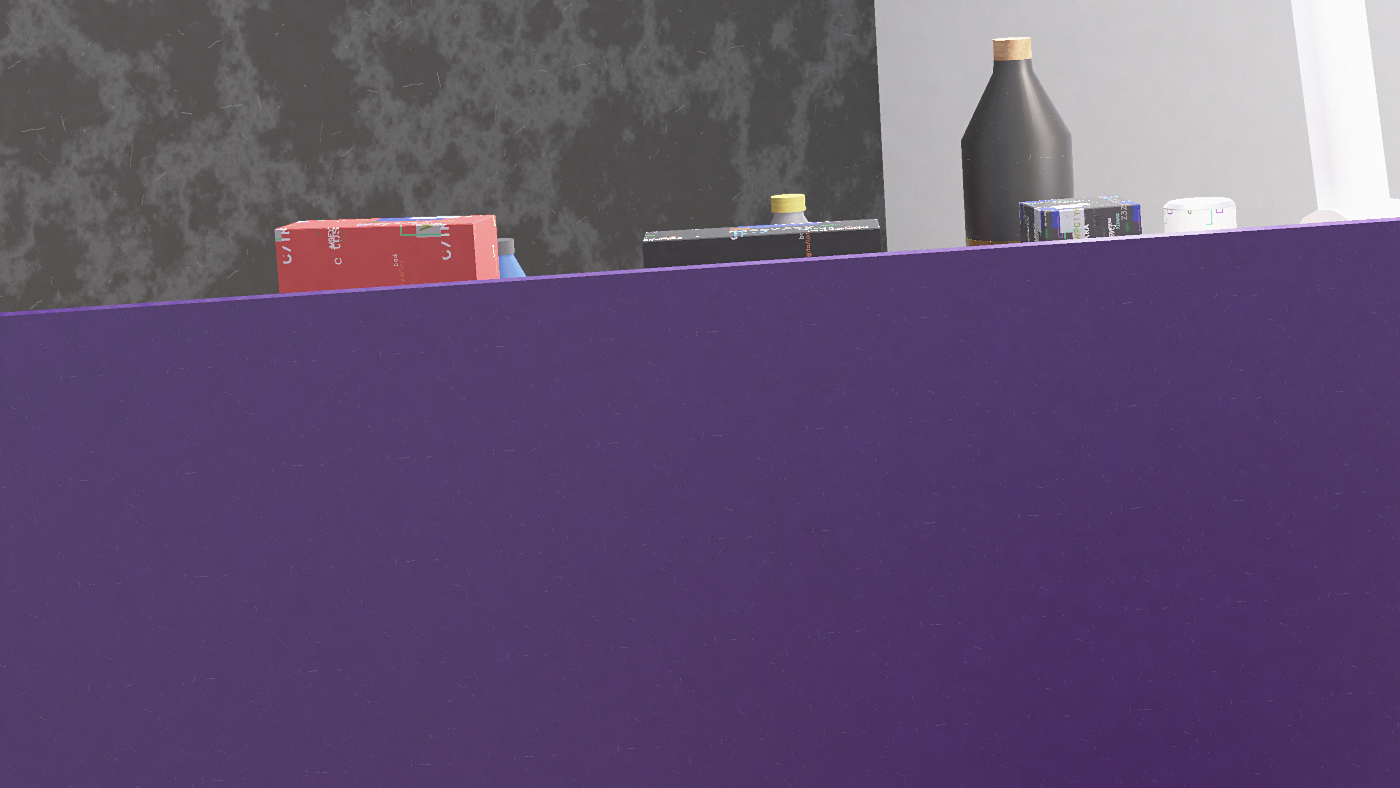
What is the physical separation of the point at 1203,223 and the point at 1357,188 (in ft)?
1.07

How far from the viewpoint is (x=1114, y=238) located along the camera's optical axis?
2.51 meters

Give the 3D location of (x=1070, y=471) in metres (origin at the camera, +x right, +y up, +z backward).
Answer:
(0.255, -0.053, -2.521)

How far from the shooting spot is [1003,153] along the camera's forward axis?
287.0cm

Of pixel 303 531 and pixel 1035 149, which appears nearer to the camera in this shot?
pixel 303 531

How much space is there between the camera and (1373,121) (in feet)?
10.03

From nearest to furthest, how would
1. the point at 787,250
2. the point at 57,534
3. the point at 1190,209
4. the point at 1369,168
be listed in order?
the point at 57,534 < the point at 787,250 < the point at 1369,168 < the point at 1190,209

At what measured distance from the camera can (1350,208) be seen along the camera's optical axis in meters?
3.05

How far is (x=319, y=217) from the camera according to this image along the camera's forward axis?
609.4cm

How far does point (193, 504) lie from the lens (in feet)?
8.14

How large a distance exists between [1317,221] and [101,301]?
10.252 ft

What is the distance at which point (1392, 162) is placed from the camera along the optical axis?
239.94 inches

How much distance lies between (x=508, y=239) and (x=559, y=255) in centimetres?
304.5

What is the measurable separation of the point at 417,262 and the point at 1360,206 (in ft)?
2.62

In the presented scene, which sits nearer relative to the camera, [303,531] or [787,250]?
[303,531]

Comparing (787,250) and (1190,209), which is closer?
(787,250)

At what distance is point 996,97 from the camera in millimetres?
2885

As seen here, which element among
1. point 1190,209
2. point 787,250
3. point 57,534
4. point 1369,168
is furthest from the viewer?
point 1190,209

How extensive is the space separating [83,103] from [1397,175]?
7.086 feet

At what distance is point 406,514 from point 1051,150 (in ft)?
2.20

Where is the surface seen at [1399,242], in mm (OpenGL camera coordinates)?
(481, 104, -2514)

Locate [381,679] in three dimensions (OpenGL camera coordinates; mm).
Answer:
(-218, -196, -2508)

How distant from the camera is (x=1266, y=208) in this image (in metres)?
6.31
